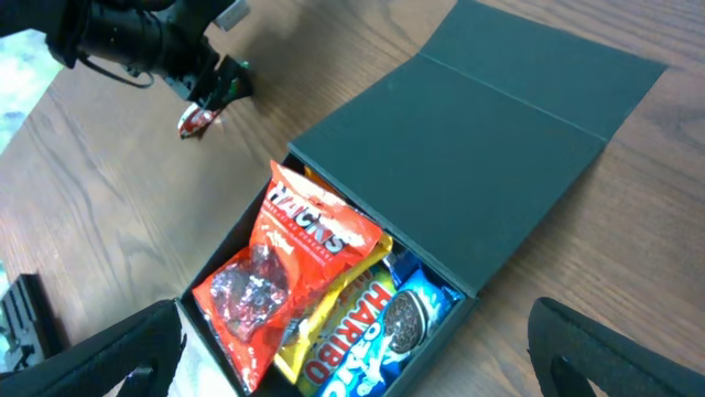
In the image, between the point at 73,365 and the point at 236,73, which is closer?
the point at 73,365

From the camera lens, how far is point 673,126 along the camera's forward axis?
277mm

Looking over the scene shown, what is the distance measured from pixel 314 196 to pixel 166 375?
0.706ft

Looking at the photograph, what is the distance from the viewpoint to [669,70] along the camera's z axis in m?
0.29

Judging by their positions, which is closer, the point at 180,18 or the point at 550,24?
the point at 550,24

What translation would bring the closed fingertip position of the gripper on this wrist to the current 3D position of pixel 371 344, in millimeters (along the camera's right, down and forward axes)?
(18, 85, 194)

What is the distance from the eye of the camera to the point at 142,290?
471mm

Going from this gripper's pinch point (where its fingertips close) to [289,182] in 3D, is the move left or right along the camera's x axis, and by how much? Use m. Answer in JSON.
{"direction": "left", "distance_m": 0.052}

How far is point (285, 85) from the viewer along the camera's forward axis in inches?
18.06

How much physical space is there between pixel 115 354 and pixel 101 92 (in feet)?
2.42

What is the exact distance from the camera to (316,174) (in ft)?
1.04

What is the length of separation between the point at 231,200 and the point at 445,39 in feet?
1.02

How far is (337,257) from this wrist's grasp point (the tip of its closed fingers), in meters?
0.19

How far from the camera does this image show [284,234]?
0.30m

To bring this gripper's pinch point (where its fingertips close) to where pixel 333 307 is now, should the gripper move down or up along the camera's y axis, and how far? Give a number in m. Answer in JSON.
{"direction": "down", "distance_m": 0.064}

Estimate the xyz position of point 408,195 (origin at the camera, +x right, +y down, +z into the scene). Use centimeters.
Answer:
(4.6, -0.1, 28.0)

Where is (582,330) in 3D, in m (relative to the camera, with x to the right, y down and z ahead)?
(0.049, 0.028, 0.074)

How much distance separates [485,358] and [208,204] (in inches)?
14.18

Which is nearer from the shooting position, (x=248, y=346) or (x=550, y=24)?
(x=248, y=346)

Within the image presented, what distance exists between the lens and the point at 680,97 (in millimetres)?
280

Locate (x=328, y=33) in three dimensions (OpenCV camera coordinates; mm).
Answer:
(-26, -207, 452)

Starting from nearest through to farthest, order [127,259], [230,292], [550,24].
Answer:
[230,292], [550,24], [127,259]

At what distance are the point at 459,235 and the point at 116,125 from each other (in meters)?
0.60

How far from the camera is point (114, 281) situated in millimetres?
498

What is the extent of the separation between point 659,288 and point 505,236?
0.394 ft

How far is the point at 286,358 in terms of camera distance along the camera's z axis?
308mm

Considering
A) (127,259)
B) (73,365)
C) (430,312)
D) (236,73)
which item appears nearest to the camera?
(73,365)
